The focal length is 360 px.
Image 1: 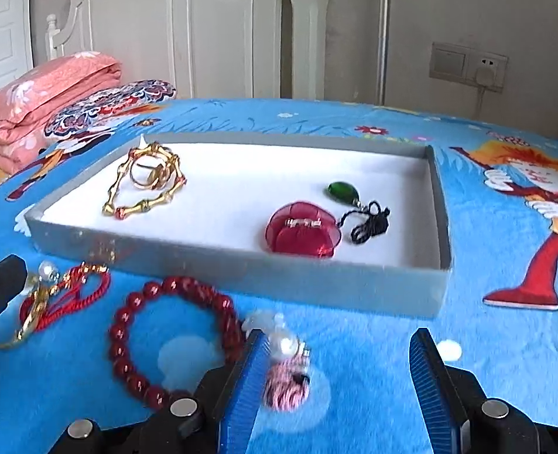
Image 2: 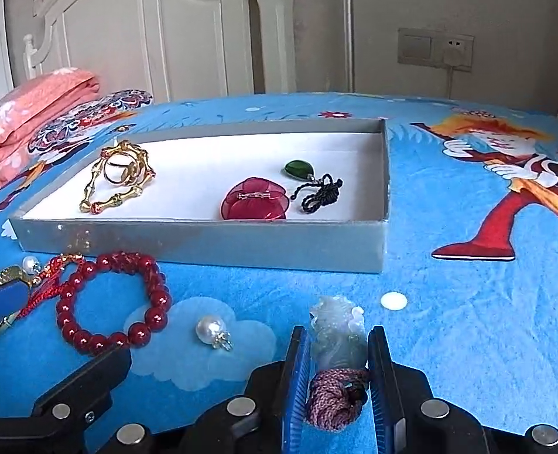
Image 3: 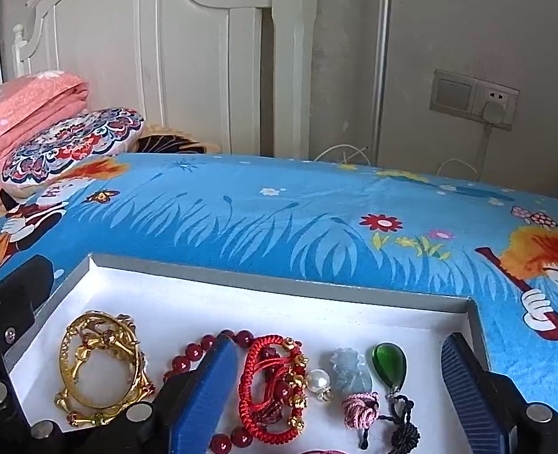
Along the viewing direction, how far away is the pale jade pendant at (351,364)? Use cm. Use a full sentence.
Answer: The pale jade pendant at (351,364) sits 19.4 centimeters from the camera.
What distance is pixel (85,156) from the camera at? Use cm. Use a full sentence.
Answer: The distance from the camera to pixel (85,156) is 65.7 centimeters.
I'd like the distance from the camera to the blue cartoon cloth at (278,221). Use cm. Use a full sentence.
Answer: The scene depth at the blue cartoon cloth at (278,221) is 35.6 centimeters.
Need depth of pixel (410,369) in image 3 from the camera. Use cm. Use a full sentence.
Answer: The photo places pixel (410,369) in image 3 at a depth of 19.9 centimeters.
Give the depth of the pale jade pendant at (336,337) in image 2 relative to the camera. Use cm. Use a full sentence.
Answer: The distance from the camera to the pale jade pendant at (336,337) in image 2 is 11.5 centimeters.
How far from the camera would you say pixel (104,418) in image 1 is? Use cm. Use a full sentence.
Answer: The scene depth at pixel (104,418) in image 1 is 13.4 centimeters.
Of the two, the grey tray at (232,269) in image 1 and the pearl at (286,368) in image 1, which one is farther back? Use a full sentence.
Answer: Ranking the grey tray at (232,269) in image 1 and the pearl at (286,368) in image 1 by depth, the farther comes out as the grey tray.
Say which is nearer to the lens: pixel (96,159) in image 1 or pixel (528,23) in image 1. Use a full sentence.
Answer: Comparing pixel (96,159) in image 1 and pixel (528,23) in image 1, the smaller distance from the camera belongs to pixel (96,159) in image 1.
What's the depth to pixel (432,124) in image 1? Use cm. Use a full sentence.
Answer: Relative to the camera, pixel (432,124) in image 1 sits at a depth of 45.3 centimeters.
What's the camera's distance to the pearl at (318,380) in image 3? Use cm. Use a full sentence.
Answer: The distance from the camera to the pearl at (318,380) in image 3 is 19.0 centimeters.
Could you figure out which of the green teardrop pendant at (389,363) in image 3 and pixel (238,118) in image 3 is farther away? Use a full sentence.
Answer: Between the green teardrop pendant at (389,363) in image 3 and pixel (238,118) in image 3, the more distant from the lens is pixel (238,118) in image 3.
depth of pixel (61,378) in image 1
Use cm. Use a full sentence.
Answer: Pixel (61,378) in image 1 appears at a camera distance of 15.2 centimeters.
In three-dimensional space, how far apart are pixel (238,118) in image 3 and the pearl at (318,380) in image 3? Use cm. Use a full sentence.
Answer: The distance from pixel (238,118) in image 3 to the pearl at (318,380) in image 3 is 77.6 centimeters.
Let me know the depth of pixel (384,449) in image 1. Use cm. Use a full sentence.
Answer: The camera is separated from pixel (384,449) in image 1 by 11.5 centimeters.
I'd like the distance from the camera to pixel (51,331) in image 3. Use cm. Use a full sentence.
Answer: Seen from the camera, pixel (51,331) in image 3 lies at a depth of 22.3 centimeters.
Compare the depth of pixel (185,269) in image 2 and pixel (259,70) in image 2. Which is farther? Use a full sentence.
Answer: Of pixel (185,269) in image 2 and pixel (259,70) in image 2, the one sitting further away is pixel (259,70) in image 2.
